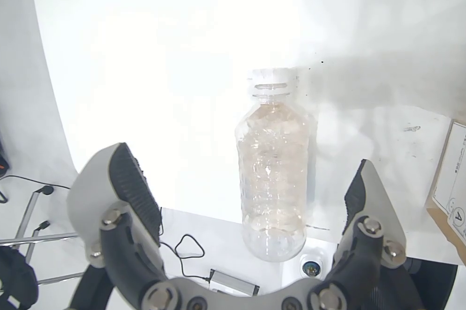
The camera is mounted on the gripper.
approx. length of the bottle: 189 millimeters.
the bottle width across: 63 millimeters.
measured depth of the white plastic cap: 178 millimeters.
